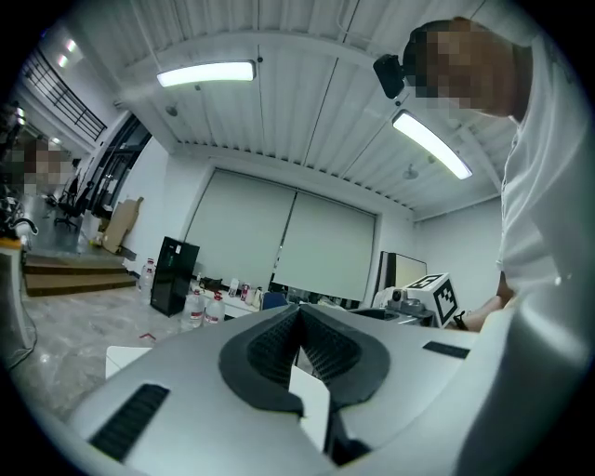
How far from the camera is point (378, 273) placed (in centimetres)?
247.6

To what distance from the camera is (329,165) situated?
2.30 metres

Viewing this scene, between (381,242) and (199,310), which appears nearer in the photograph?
(199,310)

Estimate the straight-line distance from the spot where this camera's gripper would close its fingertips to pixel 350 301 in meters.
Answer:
3.02

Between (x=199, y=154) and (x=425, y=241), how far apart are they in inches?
207.23

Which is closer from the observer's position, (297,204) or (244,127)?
(244,127)

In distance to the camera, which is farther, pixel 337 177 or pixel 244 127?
pixel 337 177

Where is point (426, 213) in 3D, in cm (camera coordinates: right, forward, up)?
(286.1, 249.9, 52.6)

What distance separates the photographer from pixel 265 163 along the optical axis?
95.92 inches

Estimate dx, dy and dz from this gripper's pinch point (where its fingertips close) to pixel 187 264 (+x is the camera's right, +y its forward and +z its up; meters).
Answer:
(-1.633, 1.591, -0.352)

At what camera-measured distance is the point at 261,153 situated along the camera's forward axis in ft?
7.94

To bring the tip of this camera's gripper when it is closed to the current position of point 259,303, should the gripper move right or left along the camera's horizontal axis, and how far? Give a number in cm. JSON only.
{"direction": "left", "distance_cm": 66.2}

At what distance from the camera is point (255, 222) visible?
2.54 meters

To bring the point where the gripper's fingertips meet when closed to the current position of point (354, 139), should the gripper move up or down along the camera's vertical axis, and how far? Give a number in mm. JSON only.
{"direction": "up", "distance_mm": 1392}

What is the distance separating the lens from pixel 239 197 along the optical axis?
101.22 inches

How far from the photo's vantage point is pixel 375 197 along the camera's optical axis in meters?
2.69

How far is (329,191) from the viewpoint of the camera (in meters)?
2.60

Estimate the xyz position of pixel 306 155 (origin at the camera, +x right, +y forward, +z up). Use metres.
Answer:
(0.123, 2.219, 1.399)

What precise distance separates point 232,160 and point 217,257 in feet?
6.24

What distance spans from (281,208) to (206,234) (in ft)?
4.94

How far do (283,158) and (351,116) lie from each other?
4.793 feet

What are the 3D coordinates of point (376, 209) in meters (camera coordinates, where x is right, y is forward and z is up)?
(1.630, 2.732, 0.575)

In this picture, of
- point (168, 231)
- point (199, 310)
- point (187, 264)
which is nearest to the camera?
point (199, 310)

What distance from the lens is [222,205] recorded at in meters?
2.49

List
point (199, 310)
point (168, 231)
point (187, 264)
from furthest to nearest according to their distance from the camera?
point (168, 231) > point (187, 264) > point (199, 310)

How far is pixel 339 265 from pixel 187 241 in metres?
2.99

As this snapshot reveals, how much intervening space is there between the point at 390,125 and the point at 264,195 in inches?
91.66
